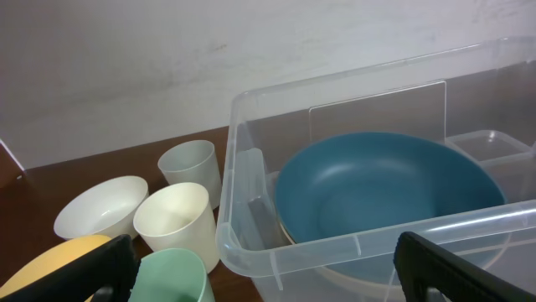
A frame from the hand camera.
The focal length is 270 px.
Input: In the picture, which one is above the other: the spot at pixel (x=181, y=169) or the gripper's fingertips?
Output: the spot at pixel (x=181, y=169)
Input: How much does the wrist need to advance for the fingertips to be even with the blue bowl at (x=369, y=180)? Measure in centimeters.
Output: 21 centimeters
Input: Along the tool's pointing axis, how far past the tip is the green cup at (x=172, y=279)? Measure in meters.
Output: 0.09 meters
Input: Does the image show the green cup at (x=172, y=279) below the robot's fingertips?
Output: yes
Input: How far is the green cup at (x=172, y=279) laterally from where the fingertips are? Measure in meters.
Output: 0.08 meters left
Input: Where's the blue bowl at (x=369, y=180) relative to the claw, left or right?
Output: right
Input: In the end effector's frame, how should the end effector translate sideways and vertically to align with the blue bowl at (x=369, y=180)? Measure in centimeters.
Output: 12 centimeters right / 10 centimeters down
